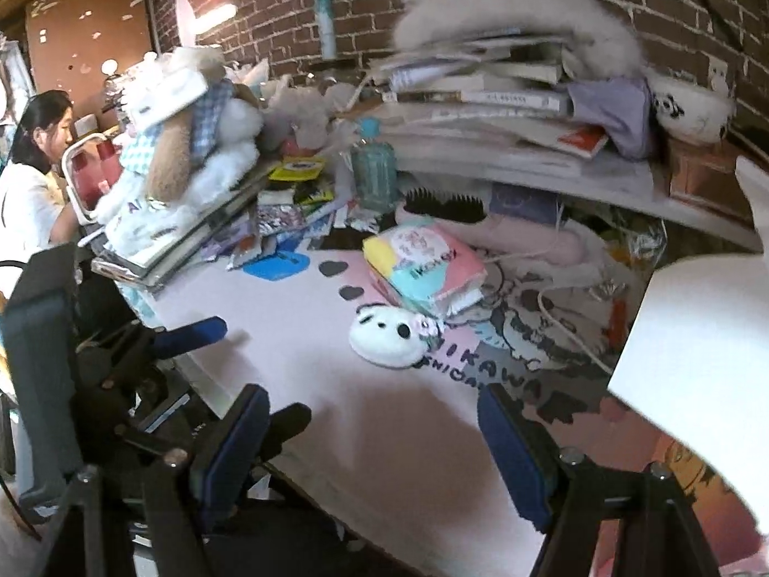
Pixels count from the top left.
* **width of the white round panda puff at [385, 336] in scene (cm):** 4.2
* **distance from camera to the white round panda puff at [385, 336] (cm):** 22.6
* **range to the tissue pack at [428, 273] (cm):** 23.5
